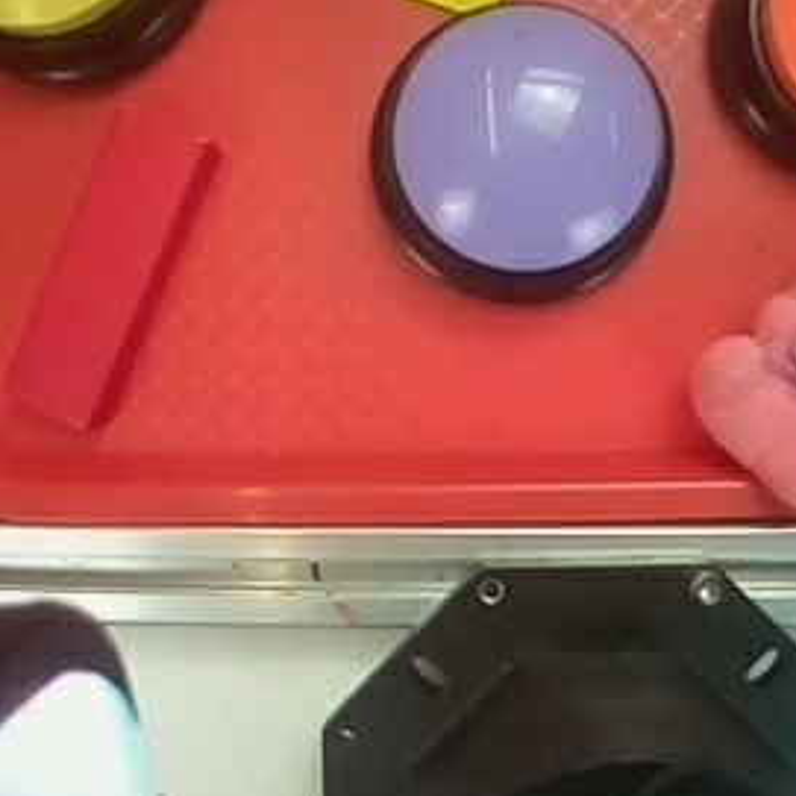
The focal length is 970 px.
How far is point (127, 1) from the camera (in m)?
0.273
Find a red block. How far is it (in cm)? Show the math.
Location: (110, 265)
Edge pixels: (46, 422), (172, 124)
Size in pixels = √((172 - 46)² + (422 - 124)²) = 324 px
True size ≈ 9.5 cm
Distance from the camera = focal length × true size / size in pixels = 970 × 9.5 / 324 = 28.4 cm
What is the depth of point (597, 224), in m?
0.272
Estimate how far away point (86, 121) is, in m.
0.297
